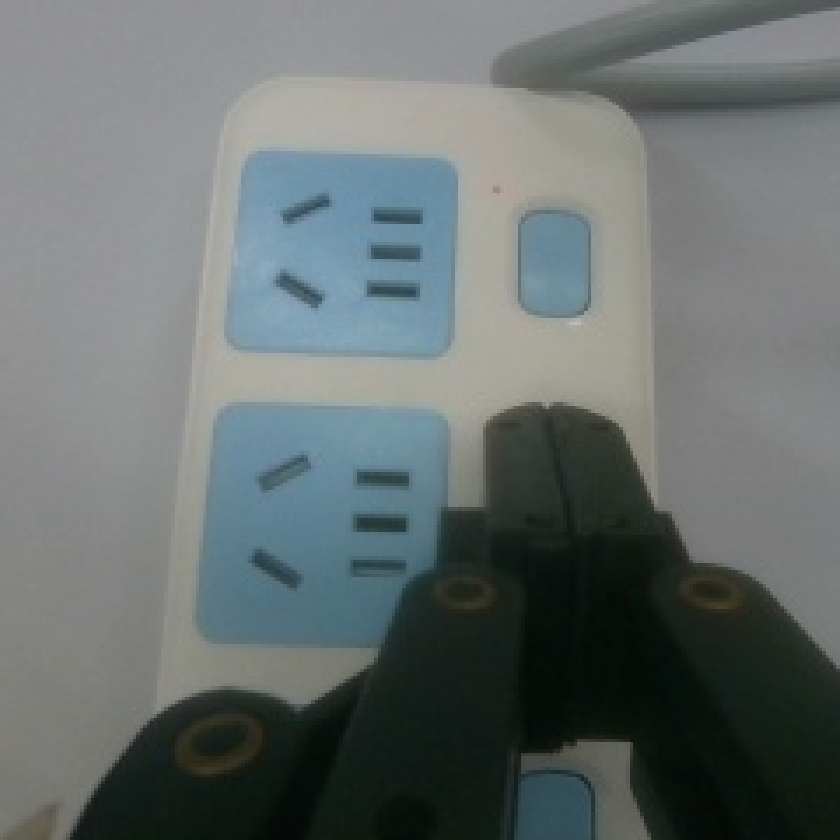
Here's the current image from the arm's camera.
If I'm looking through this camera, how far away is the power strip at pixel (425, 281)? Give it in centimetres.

11.8 cm

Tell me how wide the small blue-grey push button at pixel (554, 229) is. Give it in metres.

0.011 m

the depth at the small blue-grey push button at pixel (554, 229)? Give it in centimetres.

12.2 cm

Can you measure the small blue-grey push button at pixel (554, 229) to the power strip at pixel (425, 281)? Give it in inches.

0.9 in

